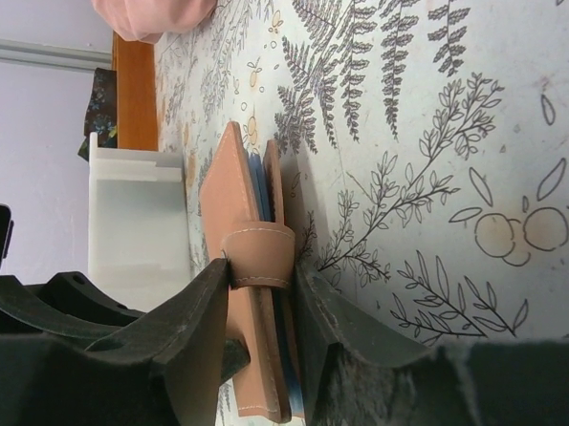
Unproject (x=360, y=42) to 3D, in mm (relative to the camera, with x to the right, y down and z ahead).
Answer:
(23, -53, 130)

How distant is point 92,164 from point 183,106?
0.100m

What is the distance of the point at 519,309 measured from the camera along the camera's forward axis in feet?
0.267

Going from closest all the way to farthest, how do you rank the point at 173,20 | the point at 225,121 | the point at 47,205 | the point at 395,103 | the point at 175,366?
the point at 175,366, the point at 395,103, the point at 225,121, the point at 173,20, the point at 47,205

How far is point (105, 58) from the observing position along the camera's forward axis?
2.574 feet

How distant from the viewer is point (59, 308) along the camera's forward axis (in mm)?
214

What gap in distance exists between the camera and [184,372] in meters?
0.069

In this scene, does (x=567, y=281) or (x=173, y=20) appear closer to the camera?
(x=567, y=281)

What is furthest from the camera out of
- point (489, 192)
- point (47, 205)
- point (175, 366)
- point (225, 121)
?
point (47, 205)

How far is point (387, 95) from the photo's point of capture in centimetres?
11.8

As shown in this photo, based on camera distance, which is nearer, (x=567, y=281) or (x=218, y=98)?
(x=567, y=281)

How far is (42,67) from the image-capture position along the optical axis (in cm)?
73.8

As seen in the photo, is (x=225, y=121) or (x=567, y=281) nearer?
(x=567, y=281)

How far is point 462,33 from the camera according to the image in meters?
0.095

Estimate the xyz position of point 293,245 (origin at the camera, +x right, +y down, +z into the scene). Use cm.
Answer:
(0.3, 1.1, 14.3)

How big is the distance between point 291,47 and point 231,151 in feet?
0.175

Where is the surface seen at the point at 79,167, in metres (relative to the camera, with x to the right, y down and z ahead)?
(-0.373, -0.083, 0.732)

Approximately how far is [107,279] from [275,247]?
209 mm

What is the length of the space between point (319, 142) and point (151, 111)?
43.8 centimetres

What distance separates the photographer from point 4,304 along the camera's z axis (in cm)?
16.4

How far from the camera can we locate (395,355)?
70 mm

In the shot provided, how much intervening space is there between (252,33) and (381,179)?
0.133 m

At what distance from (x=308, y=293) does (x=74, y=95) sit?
79.7 centimetres
